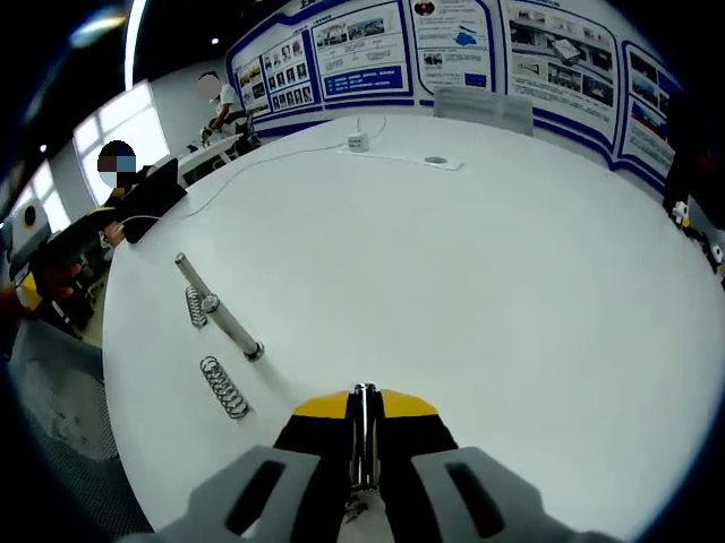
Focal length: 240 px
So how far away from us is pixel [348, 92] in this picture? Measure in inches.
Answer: Maybe 77.8 inches.
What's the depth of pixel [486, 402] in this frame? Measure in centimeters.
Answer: Around 11.3 centimeters.
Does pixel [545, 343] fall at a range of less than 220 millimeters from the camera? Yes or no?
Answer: Yes
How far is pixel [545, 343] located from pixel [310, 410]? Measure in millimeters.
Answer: About 154 millimeters apart.
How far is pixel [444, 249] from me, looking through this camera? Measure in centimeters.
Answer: Approximately 20.7 centimeters.
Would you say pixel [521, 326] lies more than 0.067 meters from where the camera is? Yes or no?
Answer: Yes
